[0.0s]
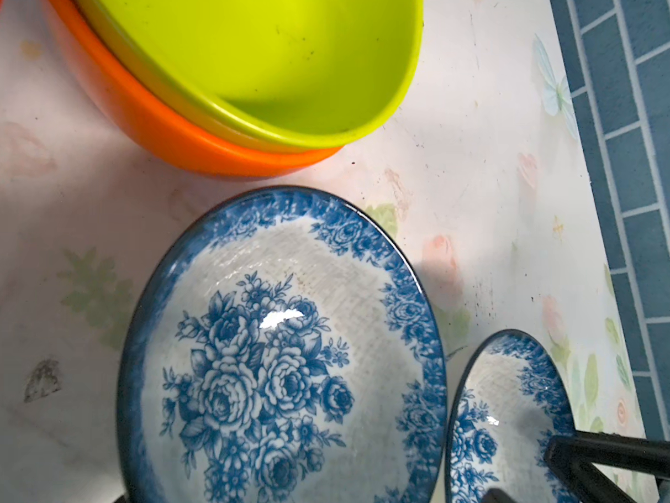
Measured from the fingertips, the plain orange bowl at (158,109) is 0.10 meters away.
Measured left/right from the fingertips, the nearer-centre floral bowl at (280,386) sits 0.01 meters left.
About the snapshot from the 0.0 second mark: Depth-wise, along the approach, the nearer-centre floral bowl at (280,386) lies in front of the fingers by 0.05 meters.
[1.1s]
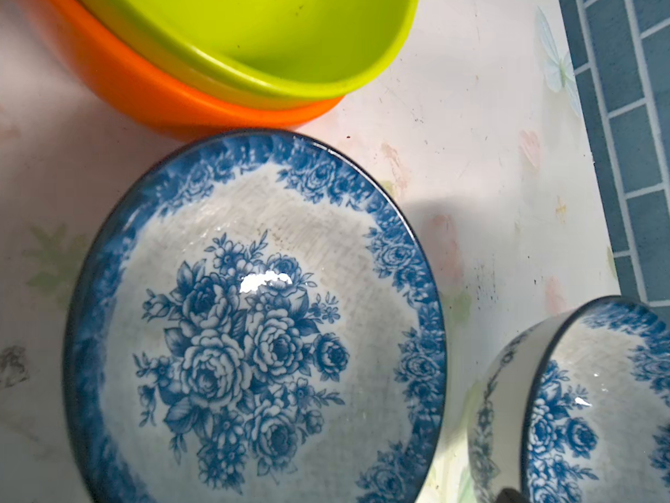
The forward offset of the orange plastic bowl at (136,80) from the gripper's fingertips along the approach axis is 0.04 meters.
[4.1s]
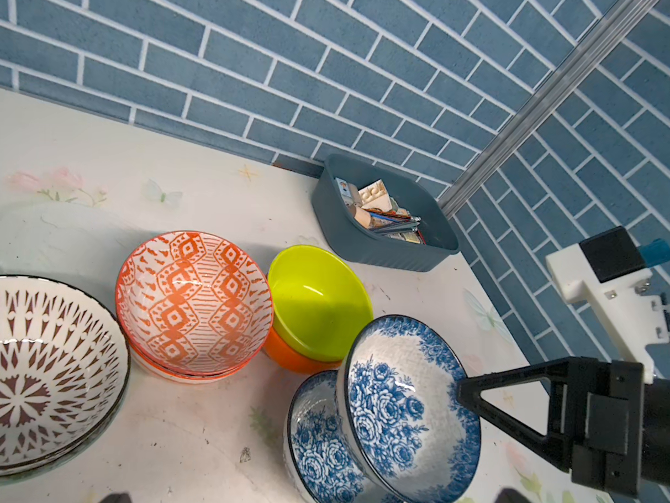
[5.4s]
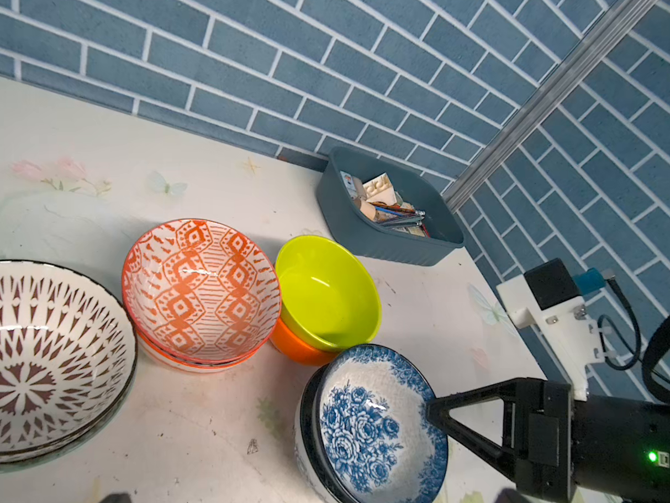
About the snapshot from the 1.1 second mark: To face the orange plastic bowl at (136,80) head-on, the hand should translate 0.04 meters left and 0.09 meters up.
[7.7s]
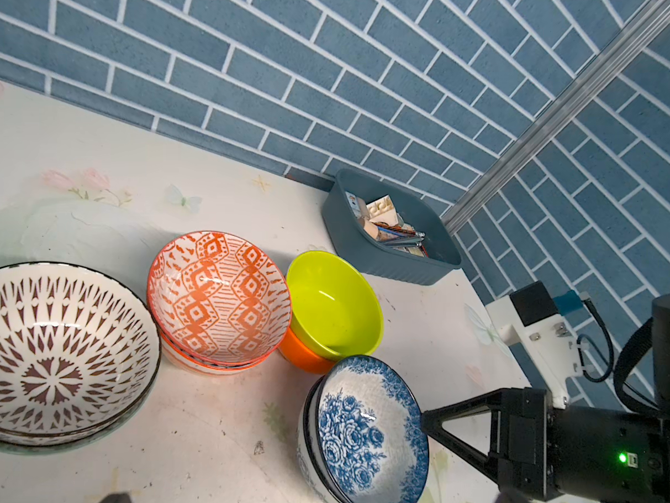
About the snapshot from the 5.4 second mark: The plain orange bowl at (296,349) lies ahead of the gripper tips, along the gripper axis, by 0.21 meters.
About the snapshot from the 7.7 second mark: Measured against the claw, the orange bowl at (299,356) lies left.
